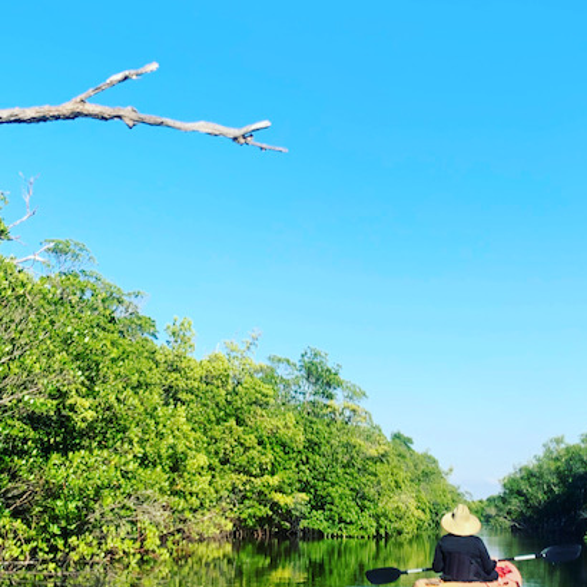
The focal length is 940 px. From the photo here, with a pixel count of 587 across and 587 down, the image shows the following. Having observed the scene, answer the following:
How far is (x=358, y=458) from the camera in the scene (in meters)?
74.0

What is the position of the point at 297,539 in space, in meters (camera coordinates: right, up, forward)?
(0.21, -16.69, 63.68)

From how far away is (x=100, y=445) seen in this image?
24.7m

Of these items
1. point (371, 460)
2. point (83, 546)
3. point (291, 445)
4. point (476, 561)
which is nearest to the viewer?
point (476, 561)

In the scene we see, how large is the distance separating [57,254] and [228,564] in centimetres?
3174

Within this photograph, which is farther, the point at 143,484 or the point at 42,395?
the point at 143,484

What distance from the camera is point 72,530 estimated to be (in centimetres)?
2362

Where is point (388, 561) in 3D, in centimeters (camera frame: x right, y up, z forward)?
(388, -1099, 3843)

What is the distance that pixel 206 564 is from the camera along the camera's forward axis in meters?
33.2

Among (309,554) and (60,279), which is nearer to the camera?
(60,279)

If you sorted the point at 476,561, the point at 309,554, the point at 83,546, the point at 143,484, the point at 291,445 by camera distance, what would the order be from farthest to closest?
the point at 291,445
the point at 309,554
the point at 143,484
the point at 83,546
the point at 476,561

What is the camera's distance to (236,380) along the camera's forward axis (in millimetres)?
57205

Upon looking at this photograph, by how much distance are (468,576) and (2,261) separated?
11.4 meters

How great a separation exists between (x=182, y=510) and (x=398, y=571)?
537 inches

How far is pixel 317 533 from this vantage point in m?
70.2

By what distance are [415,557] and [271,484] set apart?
1444 cm

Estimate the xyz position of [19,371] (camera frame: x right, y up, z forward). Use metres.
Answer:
(-5.61, -1.60, 19.06)

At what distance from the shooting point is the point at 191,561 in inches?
1341

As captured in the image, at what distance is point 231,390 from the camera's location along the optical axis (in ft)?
184

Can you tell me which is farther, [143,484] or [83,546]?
[143,484]

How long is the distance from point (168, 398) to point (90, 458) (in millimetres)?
27719

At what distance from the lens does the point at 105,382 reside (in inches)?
983

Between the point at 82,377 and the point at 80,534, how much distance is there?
3973 mm
